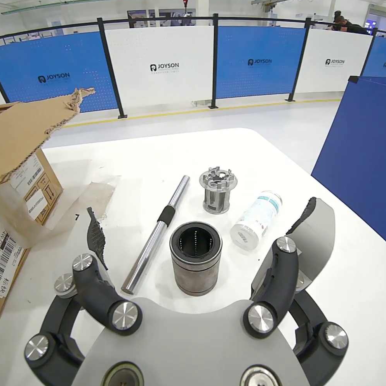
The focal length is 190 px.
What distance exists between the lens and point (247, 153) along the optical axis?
1.476ft

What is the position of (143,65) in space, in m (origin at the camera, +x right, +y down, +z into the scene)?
(-0.671, -1.658, 2.399)

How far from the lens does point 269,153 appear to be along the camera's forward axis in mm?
445

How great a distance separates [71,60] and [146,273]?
2.969m

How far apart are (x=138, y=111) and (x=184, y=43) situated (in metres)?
1.112

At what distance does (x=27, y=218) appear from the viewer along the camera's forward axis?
9.81 inches

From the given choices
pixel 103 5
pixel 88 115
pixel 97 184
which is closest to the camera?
pixel 97 184

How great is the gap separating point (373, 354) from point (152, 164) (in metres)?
0.437

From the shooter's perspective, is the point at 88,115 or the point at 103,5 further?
the point at 103,5

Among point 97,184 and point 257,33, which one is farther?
point 257,33

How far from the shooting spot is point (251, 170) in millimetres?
391

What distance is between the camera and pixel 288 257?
0.257 feet

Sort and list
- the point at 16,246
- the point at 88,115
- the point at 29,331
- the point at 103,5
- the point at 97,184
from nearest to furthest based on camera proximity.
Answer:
the point at 29,331
the point at 16,246
the point at 97,184
the point at 88,115
the point at 103,5

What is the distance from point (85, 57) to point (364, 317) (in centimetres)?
309.5

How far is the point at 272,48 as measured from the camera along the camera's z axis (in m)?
2.612

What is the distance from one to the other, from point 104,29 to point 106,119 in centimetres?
106.8

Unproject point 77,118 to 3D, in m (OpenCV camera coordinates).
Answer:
(-1.660, -1.048, 2.643)

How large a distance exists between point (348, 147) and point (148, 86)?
2671 millimetres

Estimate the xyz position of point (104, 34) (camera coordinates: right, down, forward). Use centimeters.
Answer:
(-105.0, -186.7, 210.9)

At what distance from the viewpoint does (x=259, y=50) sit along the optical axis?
259.3 cm

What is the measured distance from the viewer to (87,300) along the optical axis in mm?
69

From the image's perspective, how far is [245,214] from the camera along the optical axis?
0.798 feet

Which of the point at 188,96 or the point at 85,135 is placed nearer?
the point at 85,135
